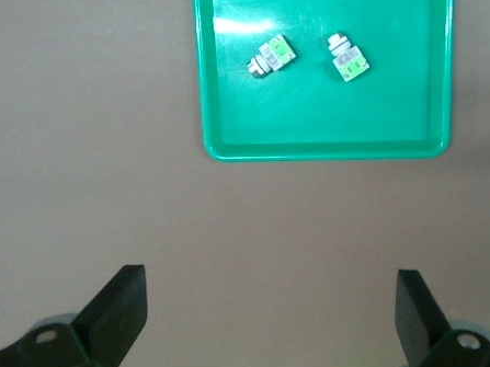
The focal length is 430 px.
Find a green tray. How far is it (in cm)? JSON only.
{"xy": [383, 109], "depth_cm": 59.1}
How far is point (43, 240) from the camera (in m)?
0.660
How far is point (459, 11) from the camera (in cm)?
56.2
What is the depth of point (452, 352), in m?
0.102
